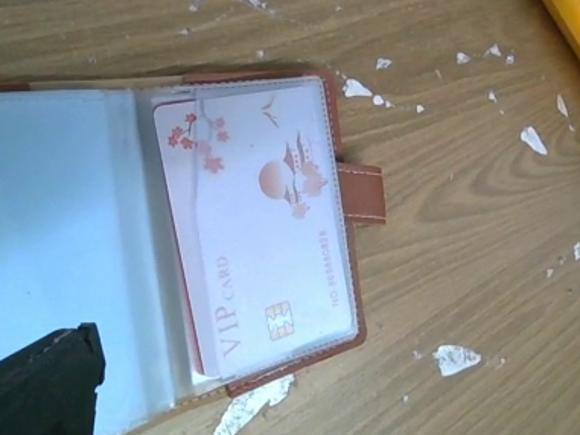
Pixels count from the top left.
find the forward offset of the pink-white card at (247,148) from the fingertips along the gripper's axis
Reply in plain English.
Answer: Depth-wise, along the approach, the pink-white card at (247,148) lies in front of the fingers by 0.103 meters.
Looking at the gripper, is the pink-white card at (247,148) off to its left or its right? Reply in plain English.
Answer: The pink-white card at (247,148) is positioned to the gripper's left.
